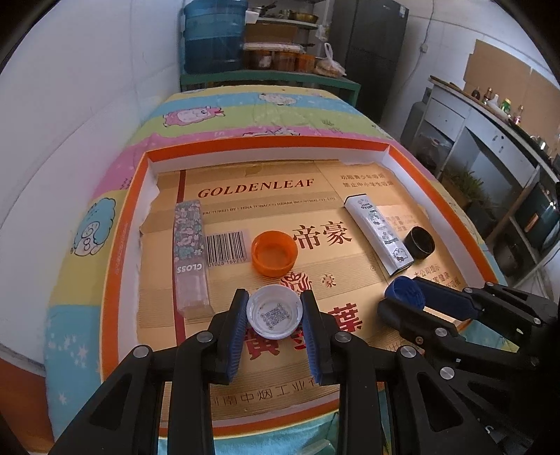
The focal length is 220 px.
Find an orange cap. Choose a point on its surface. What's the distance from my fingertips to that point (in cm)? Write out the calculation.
Where the fingertips would meet: pixel (275, 296), depth ≈ 13.1 cm
Orange cap: pixel (273, 248), depth ≈ 14.9 cm
Forward = object depth − fingertip depth = 14.9 − 13.1 = 1.8 cm
Right of the fingertips ≈ -0.2 cm
Down from the fingertips ≈ -2.9 cm
Total distance = √(forward² + right² + down²) = √(1.8² + (-0.2)² + (-2.9)²) = 3.4 cm
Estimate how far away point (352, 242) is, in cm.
16.7
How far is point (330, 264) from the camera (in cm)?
15.2
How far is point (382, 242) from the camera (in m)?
0.16
